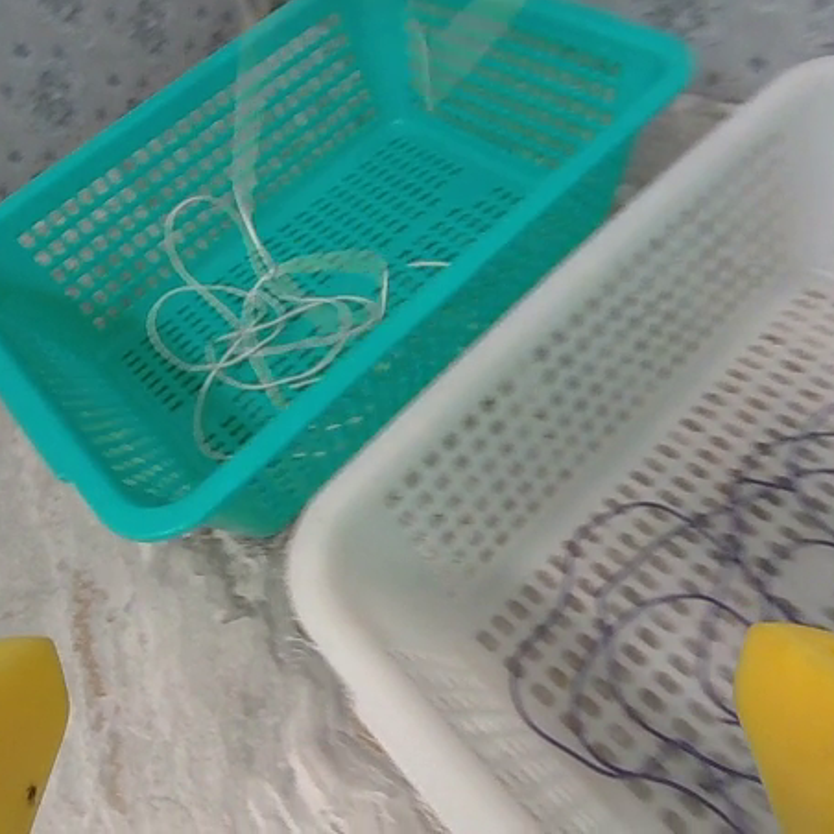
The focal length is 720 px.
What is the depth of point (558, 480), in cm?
32.1
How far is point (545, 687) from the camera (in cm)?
29.6
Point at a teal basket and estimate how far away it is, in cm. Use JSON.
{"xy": [486, 178], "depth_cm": 47.9}
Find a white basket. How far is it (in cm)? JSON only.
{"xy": [792, 272], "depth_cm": 36.9}
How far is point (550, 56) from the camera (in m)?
0.406
